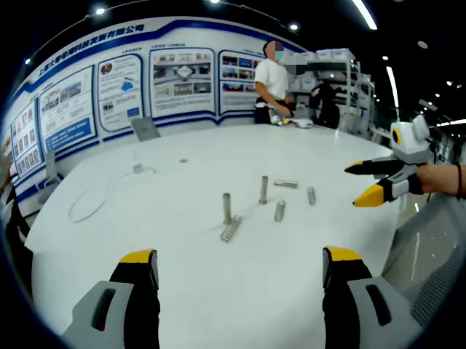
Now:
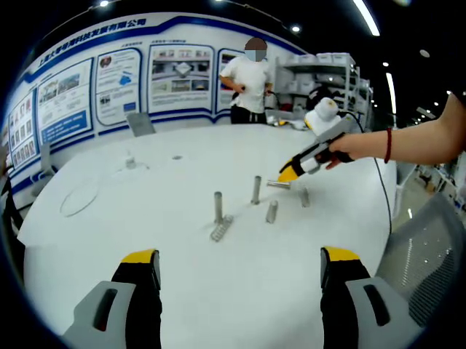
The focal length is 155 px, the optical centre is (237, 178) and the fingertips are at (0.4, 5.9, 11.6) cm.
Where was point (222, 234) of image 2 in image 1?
[232, 235]
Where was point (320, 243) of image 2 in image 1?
[324, 240]
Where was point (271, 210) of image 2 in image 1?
[279, 209]
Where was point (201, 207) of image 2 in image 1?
[209, 209]
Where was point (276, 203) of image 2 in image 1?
[283, 203]
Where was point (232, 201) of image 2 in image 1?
[240, 202]
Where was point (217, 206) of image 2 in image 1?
[226, 207]
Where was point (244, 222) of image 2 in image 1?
[252, 222]
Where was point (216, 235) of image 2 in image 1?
[226, 236]
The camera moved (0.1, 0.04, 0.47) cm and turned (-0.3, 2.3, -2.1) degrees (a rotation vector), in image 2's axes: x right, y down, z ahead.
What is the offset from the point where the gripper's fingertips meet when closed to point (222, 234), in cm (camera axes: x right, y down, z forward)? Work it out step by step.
Match in image 1: (232, 235)
Lens distortion: small
Corrected for the turn = (232, 235) rotated by (0.3, -2.3, 2.1) degrees = (224, 234)
Shift in x = 224 - 222 = 2 px, too small to triangulate
Estimated depth ~ 22.7 cm
Right of the camera ~ -2.3 cm
Down from the camera ~ 8.7 cm
Offset = (right, down, depth) - fingertips = (-2.3, 8.7, 22.7) - (0.4, 5.9, 11.6) = (-2.7, 2.8, 11.1) cm
Would the fingertips close on that exact spot? no
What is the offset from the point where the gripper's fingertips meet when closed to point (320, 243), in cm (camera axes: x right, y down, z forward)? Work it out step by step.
Match in image 1: (324, 240)
Lens distortion: too large to triangulate
Estimated depth ~ 21.0 cm
Right of the camera ~ 13.5 cm
Down from the camera ~ 10.6 cm
Offset = (right, down, depth) - fingertips = (13.5, 10.6, 21.0) - (0.4, 5.9, 11.6) = (13.1, 4.7, 9.4) cm
Would the fingertips close on that exact spot? no
